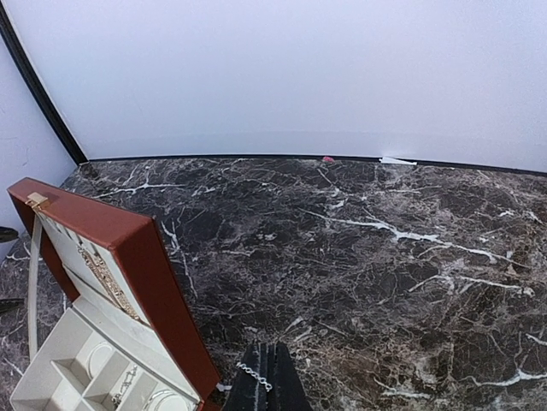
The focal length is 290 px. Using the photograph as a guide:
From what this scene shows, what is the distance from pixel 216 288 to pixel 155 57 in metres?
0.417

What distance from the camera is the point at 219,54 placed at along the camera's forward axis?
1.424ft

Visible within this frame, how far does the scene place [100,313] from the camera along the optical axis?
0.289m

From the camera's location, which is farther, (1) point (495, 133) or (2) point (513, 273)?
(1) point (495, 133)

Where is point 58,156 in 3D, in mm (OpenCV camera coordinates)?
(-614, -149, 714)

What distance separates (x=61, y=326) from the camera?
0.290 meters

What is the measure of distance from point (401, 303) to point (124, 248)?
0.280m

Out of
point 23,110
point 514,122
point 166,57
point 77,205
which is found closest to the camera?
point 77,205

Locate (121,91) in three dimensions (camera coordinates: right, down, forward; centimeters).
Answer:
(-31.0, -24.8, 54.9)

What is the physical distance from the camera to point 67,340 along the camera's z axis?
29.8 cm

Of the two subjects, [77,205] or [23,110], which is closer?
[77,205]

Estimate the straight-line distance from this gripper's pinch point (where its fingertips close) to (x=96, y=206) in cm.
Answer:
12.9

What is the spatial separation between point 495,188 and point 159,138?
659 mm

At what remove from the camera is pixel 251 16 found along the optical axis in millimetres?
372

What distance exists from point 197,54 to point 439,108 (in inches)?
15.84

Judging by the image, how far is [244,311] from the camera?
1.069 ft

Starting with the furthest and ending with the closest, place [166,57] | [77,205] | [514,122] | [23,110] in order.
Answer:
[23,110], [166,57], [514,122], [77,205]

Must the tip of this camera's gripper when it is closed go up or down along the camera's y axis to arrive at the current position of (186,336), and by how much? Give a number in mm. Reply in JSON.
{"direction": "down", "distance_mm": 33}

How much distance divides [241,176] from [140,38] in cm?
32.1

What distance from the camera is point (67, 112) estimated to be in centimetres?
65.7

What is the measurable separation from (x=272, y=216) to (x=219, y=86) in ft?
0.814

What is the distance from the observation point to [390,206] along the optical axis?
1.251 ft

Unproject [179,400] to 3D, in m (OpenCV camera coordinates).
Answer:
(-0.092, 0.205, 0.256)

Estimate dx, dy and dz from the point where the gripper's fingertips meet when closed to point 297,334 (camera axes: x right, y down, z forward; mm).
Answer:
(34, 84, 199)

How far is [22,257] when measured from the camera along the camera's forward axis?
1.656 ft

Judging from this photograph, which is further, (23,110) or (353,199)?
(23,110)

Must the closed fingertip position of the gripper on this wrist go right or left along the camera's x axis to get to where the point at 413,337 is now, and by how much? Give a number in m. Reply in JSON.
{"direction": "right", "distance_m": 0.152}
